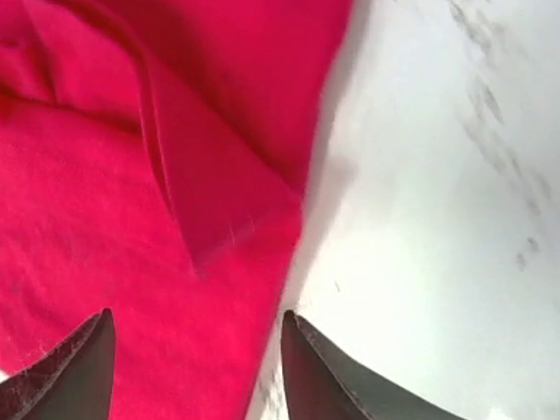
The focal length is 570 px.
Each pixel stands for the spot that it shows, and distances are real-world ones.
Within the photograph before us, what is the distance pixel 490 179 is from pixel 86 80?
14.5cm

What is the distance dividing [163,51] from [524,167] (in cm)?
12.2

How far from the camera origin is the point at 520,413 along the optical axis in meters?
0.19

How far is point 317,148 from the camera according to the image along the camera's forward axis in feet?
0.65

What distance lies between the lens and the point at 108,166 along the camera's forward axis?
21.6cm

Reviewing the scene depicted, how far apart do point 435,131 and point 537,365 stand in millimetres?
81

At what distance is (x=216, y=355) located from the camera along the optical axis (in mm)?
225

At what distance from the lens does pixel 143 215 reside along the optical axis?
218 mm

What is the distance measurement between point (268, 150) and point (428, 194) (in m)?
0.05

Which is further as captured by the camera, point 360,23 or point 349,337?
point 349,337

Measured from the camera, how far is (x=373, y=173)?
193 millimetres

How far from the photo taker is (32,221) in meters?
0.25

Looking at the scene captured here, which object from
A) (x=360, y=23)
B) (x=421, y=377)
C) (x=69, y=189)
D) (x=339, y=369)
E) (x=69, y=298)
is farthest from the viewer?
(x=69, y=298)

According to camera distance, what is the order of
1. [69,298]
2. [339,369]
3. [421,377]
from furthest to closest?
[69,298], [421,377], [339,369]

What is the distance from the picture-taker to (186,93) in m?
0.19

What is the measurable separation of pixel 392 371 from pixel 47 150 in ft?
0.53

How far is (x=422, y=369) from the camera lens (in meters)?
0.20

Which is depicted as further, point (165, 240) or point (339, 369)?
point (165, 240)

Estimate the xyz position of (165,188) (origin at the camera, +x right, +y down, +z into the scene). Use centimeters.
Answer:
(-3.9, -0.7, 19.0)

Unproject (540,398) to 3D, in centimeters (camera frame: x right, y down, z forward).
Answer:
(8.3, 6.1, 19.0)

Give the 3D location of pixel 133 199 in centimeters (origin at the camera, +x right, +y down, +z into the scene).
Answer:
(-5.7, -0.4, 21.8)

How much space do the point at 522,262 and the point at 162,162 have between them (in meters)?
0.12

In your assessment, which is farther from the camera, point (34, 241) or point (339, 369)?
point (34, 241)
